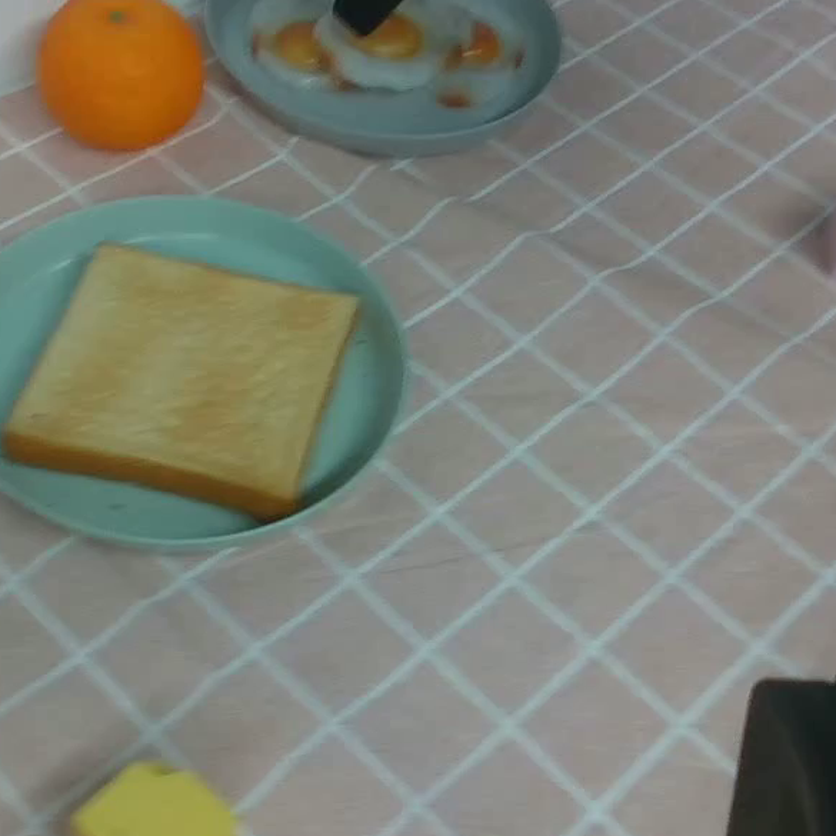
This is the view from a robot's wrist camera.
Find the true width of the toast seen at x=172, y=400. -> 121 millimetres
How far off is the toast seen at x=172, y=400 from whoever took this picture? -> 523 millimetres
